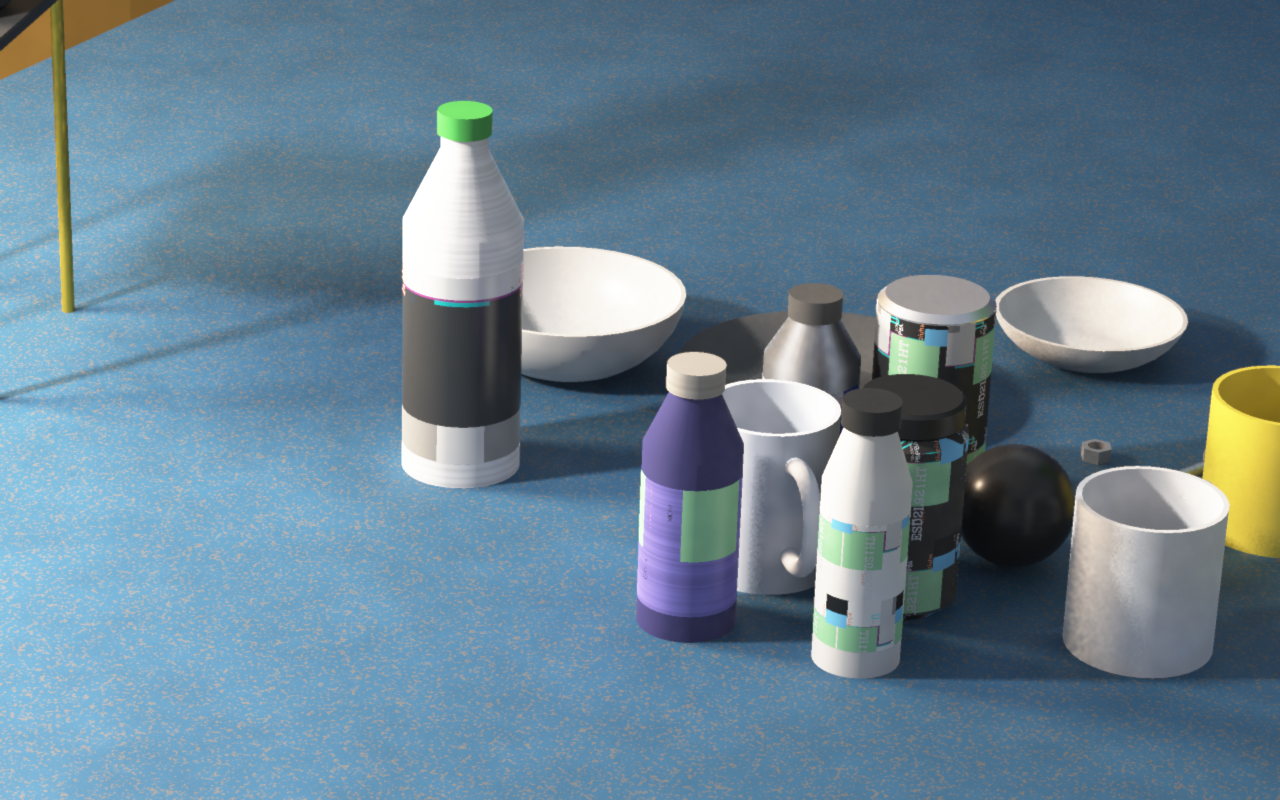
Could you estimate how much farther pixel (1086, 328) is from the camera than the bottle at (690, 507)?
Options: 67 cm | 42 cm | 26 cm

42 cm

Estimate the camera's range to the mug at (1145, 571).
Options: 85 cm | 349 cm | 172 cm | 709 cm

172 cm

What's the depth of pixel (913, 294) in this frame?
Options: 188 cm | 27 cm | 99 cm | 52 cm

188 cm

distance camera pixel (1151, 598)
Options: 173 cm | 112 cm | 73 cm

173 cm

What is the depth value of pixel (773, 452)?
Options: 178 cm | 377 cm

178 cm

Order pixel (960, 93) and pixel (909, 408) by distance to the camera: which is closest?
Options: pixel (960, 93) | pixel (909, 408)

pixel (909, 408)

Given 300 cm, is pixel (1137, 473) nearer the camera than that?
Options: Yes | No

Yes

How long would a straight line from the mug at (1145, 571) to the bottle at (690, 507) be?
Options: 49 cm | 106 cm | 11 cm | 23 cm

23 cm

